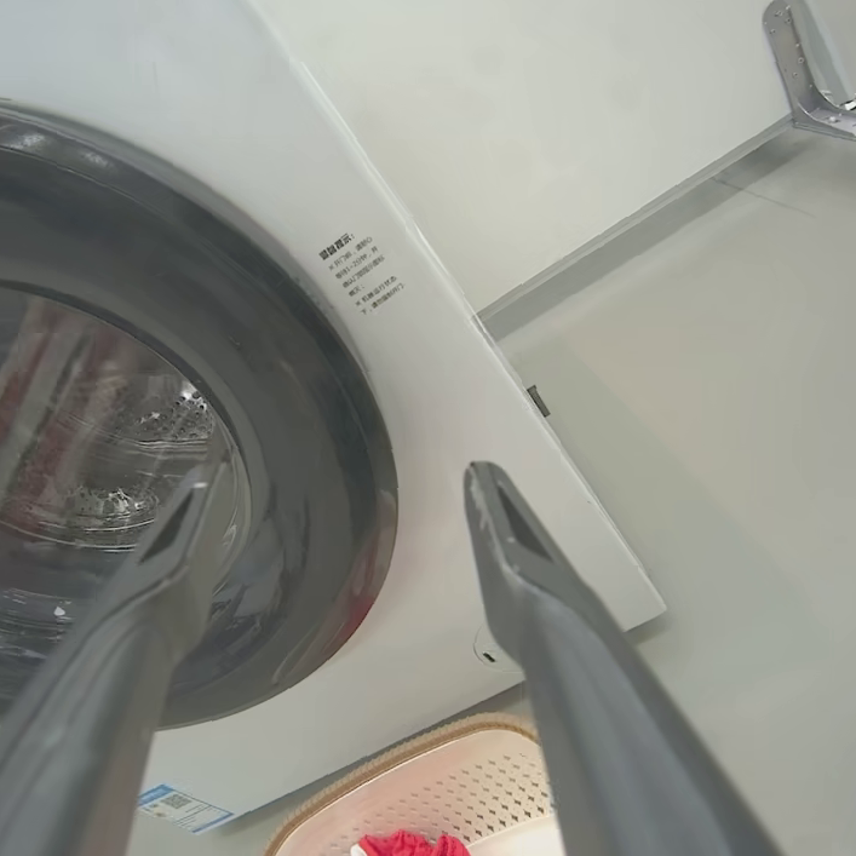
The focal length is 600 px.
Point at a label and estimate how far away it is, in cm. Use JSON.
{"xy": [352, 258], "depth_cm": 34.6}
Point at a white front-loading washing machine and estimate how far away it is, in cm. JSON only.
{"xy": [19, 260], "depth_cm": 32.2}
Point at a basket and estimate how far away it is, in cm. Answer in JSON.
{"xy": [455, 785], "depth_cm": 50.7}
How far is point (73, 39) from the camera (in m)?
0.279
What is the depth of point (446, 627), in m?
0.524
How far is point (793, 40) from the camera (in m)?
0.814
